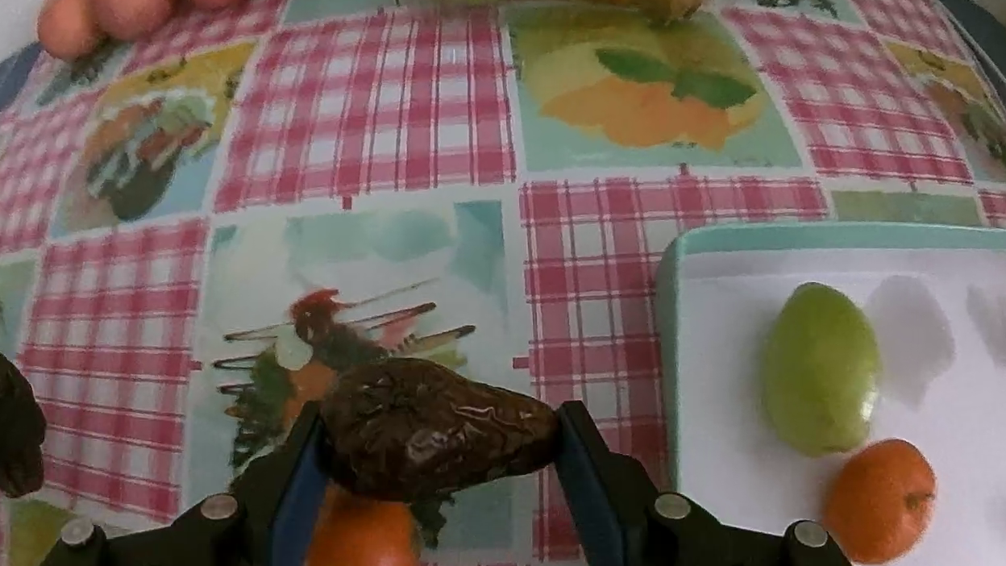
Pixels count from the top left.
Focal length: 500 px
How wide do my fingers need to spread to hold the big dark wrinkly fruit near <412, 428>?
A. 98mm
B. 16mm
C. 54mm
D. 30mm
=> D
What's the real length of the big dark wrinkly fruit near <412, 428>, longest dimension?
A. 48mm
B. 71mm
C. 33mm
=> A
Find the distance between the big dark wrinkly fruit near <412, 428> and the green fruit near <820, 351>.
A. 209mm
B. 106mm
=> B
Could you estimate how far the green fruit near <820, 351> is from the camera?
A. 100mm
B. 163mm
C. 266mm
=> A
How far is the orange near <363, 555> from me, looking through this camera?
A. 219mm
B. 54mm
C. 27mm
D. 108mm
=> D
